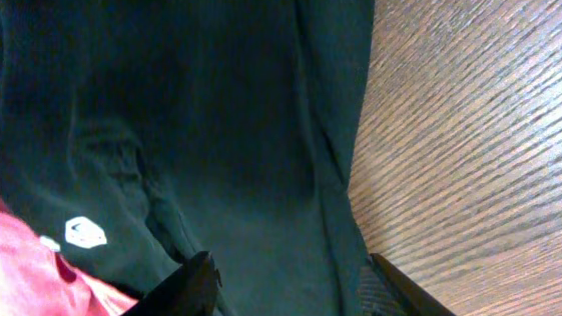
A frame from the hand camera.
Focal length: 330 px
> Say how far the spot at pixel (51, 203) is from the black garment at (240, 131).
11.9 centimeters
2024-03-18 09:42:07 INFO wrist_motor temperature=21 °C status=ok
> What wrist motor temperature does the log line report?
The log line reports a wrist motor temperature of 21 °C.
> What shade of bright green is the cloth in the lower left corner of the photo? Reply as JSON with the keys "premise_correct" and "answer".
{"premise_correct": false, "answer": "The cloth in the lower left corner is pink, not green."}
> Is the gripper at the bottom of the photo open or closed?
Open
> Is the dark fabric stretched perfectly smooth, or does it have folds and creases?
Folded and creased
